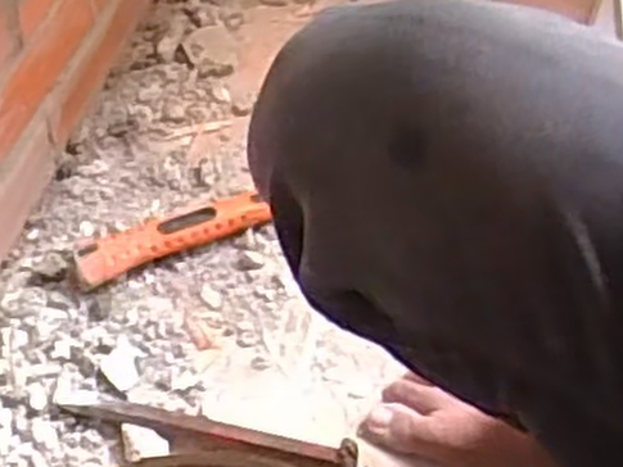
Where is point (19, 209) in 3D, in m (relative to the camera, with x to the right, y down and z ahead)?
(-0.240, -0.019, 0.799)

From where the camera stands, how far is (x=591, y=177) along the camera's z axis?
0.379 meters

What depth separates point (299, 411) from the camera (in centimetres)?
71.1

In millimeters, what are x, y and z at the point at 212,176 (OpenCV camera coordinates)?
(-84, -48, 837)

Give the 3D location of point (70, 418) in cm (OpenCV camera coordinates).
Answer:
(-16.7, 12.8, 67.6)

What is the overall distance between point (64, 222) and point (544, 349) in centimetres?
49.0

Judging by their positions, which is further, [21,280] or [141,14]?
[141,14]

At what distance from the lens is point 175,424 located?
0.677m

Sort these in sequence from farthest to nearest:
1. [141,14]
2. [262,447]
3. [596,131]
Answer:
[141,14]
[262,447]
[596,131]

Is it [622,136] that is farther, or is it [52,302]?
[52,302]

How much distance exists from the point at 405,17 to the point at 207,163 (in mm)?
483

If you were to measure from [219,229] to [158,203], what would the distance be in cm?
6.7

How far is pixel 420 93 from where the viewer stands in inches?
14.32

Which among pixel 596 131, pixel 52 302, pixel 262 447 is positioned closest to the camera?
pixel 596 131

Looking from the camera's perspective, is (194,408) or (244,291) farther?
(244,291)

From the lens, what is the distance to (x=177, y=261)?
0.776 metres

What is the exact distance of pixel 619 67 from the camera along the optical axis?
40.4 centimetres

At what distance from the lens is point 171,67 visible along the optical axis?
35.79 inches

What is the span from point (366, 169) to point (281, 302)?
0.412 meters

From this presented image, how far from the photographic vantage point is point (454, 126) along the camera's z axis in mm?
365

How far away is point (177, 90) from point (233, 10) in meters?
0.118

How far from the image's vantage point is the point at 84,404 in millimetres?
677

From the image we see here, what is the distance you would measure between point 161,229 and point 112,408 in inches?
5.96
